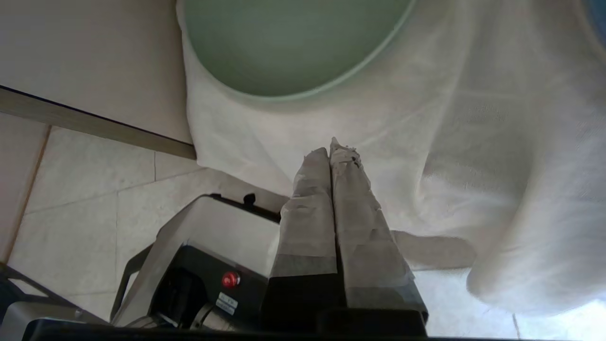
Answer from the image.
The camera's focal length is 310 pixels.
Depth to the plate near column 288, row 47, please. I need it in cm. 24 cm
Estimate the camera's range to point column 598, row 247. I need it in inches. 7 in
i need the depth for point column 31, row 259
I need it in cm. 124 cm
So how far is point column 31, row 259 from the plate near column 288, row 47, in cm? 157 cm
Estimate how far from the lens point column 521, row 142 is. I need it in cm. 18 cm
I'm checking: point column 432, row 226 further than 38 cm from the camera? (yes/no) No
